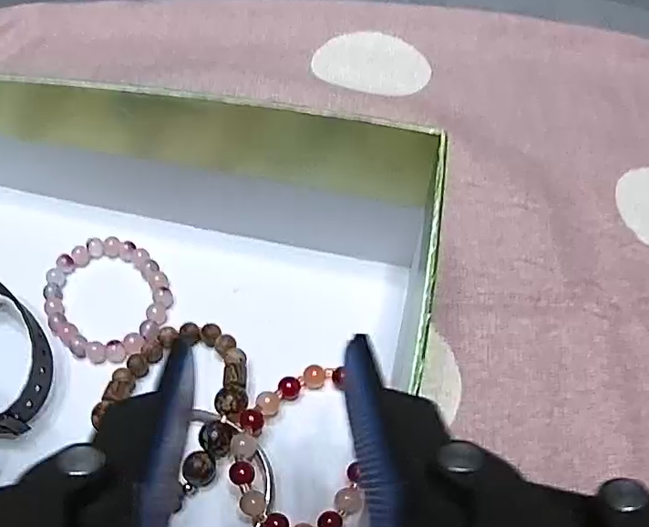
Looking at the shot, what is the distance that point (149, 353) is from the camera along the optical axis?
0.650 ft

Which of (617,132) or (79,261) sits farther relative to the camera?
(617,132)

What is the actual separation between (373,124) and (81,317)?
0.445ft

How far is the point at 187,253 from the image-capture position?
0.758 ft

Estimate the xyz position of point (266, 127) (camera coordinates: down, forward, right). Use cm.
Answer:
(-4.6, 18.6, -1.9)

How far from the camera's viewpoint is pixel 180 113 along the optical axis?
18.9 cm

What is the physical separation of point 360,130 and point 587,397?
134 millimetres

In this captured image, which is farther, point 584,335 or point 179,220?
point 179,220

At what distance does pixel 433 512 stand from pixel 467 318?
5.95 inches

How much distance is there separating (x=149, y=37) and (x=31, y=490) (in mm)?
333

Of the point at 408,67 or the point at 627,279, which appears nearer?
the point at 627,279

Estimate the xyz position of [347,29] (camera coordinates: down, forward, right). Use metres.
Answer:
(-0.150, 0.341, 0.017)

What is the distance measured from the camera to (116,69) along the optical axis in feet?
1.04

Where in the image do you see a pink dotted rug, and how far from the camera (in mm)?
[601, 166], 277 mm

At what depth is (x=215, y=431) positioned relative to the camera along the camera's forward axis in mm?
174

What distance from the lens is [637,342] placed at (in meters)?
0.21

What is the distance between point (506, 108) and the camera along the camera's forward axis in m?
0.30

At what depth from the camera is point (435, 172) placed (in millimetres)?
175
